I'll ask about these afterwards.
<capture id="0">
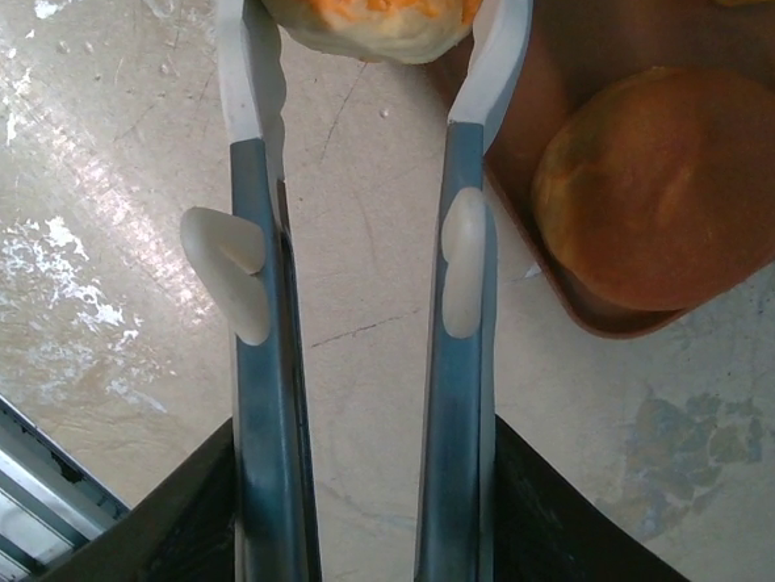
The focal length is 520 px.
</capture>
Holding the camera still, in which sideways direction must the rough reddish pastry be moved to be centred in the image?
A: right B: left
B
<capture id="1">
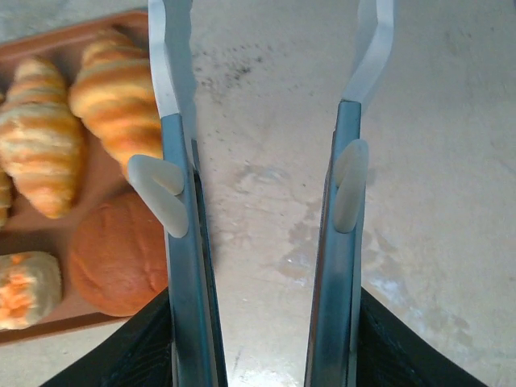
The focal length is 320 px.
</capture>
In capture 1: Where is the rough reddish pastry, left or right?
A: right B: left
B
